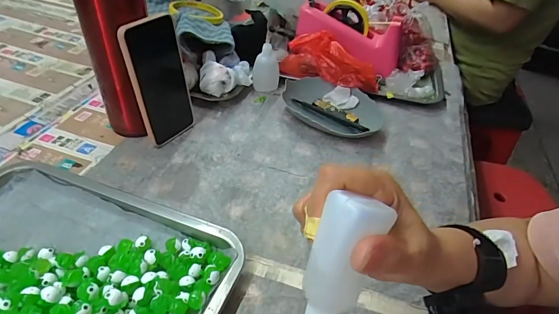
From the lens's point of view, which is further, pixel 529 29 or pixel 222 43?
pixel 529 29

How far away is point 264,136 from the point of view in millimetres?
523

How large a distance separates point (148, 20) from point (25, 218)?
0.26 m

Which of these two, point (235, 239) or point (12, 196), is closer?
point (235, 239)

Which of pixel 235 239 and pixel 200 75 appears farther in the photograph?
pixel 200 75

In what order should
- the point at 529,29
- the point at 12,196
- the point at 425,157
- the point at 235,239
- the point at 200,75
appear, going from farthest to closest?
1. the point at 529,29
2. the point at 200,75
3. the point at 425,157
4. the point at 12,196
5. the point at 235,239

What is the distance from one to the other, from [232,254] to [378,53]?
474 millimetres

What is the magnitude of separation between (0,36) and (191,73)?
17.34 inches

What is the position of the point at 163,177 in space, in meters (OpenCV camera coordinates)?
(-0.146, 0.025, 0.448)

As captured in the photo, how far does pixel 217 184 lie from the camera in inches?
17.53

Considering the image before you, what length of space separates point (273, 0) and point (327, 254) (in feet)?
1.95

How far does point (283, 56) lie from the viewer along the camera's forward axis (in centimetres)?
65.1

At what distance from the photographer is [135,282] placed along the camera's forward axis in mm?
314

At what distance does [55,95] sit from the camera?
1.854ft

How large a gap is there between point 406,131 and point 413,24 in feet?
0.79

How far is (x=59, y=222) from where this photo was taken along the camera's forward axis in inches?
15.21

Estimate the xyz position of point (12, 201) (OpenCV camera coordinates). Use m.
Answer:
(-0.300, 0.050, 0.399)

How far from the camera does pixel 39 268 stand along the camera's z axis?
0.32 meters

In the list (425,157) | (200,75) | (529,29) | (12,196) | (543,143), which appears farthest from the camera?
(543,143)

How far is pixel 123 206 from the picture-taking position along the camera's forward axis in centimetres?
38.8

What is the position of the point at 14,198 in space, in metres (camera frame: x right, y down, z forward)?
(-0.298, 0.047, 0.401)

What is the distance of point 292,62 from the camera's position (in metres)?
0.63

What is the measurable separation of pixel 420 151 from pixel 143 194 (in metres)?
0.38
